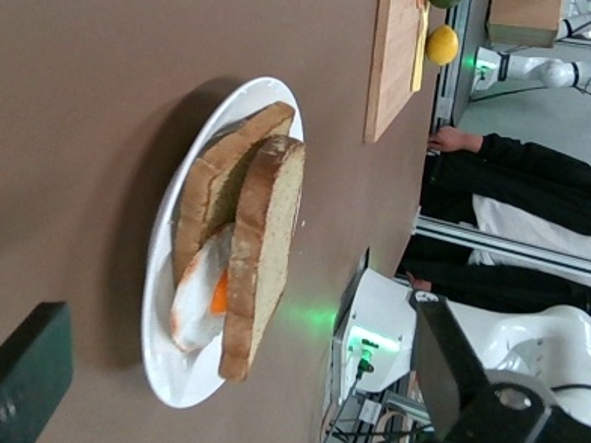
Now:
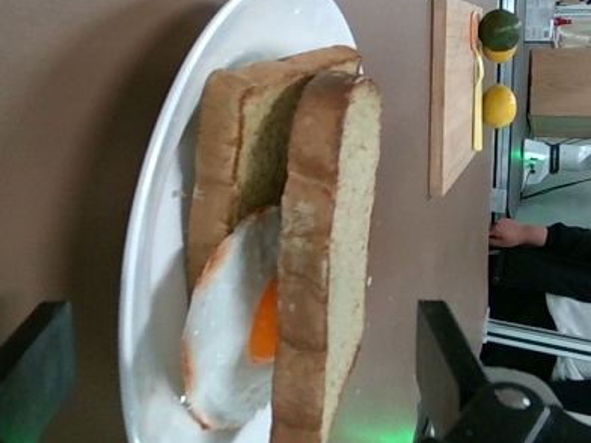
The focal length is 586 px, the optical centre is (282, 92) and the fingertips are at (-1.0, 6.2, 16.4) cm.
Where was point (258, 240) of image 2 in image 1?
[217, 248]
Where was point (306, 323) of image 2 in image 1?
[243, 304]
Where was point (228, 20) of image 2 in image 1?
[205, 137]
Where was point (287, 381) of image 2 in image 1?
[230, 333]
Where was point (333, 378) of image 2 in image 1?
[259, 327]
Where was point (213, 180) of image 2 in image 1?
[191, 219]
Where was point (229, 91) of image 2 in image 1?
[202, 178]
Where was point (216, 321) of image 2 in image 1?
[191, 299]
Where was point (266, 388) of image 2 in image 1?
[219, 327]
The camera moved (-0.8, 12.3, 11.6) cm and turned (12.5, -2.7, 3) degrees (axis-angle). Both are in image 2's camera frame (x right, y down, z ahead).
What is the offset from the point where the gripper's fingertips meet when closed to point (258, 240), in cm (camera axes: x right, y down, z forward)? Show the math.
Match in image 1: (217, 248)
Lens distortion: small
Corrected for the turn = (217, 248) rotated by (-12.5, 2.7, -3) degrees = (253, 398)
Parallax in y = 398 − 240 = 158 px
Pixels from centre = 398 − 92 = 306 px
Depth = (focal length × move down − pixels from centre × move ahead) / parallax = (586 × 12.3 − 306 × 11.6) / 158 = (7207.8 − 3549.6) / 158 = 3658.2 / 158 = 23.2 cm
Right of the camera = (x − centre x) × depth / focal length = (258 − 282) × 23.2 / 586 = -1.0 cm
Down from the camera = (y − centre y) × depth / focal length = (240 − 92) × 23.2 / 586 = 5.9 cm
From the fingertips = (right, down, depth) − fingertips = (-1.0, 5.9, 23.2) − (-1.0, 6.2, 16.4) = (0.0, -0.3, 6.8) cm
Is that point where the fingertips would close? no
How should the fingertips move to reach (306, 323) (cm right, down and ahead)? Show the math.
Match in image 1: (243, 304)
Lens distortion: small
Corrected for the turn = (243, 304) rotated by (-12.5, 2.7, -3) degrees = (284, 464)
Parallax in y = 464 − 323 = 141 px
Pixels from centre = 464 − 92 = 372 px
Depth = (focal length × move down − pixels from centre × move ahead) / parallax = (586 × 12.3 − 372 × 11.6) / 141 = (7207.8 − 4315.2) / 141 = 2892.6 / 141 = 20.5 cm
Right of the camera = (x − centre x) × depth / focal length = (306 − 282) × 20.5 / 586 = 0.8 cm
Down from the camera = (y − centre y) × depth / focal length = (323 − 92) × 20.5 / 586 = 8.1 cm
From the fingertips = (right, down, depth) − fingertips = (0.8, 8.1, 20.5) − (-1.0, 6.2, 16.4) = (1.8, 1.9, 4.1) cm
Is that point where the fingertips would close? no
